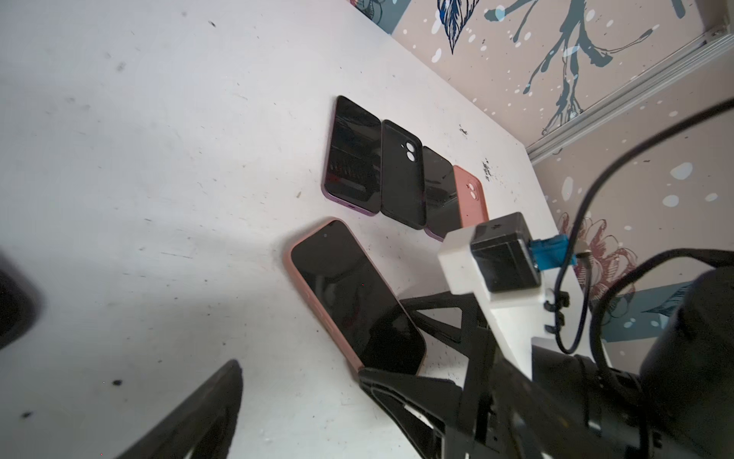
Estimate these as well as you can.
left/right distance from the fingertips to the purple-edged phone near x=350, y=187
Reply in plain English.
Roughly 0.5 in left for the purple-edged phone.
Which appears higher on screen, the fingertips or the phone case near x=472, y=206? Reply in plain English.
In the frame, the phone case near x=472, y=206 appears higher than the fingertips.
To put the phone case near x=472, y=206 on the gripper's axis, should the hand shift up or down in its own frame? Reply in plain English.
Move down.
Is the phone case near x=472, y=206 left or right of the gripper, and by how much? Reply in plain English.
7.3 in right, more or less.
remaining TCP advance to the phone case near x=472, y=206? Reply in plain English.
Approx. 13.2 in.
